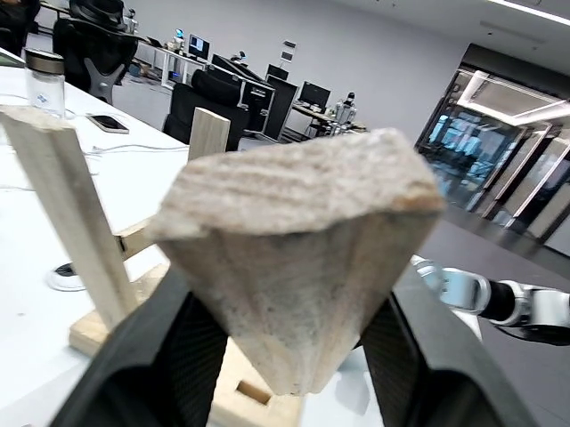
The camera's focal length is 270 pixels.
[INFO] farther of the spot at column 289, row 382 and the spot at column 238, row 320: the spot at column 289, row 382
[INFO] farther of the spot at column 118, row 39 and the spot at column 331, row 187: the spot at column 118, row 39
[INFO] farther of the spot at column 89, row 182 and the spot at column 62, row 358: the spot at column 62, row 358
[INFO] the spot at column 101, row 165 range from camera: 60.0 cm
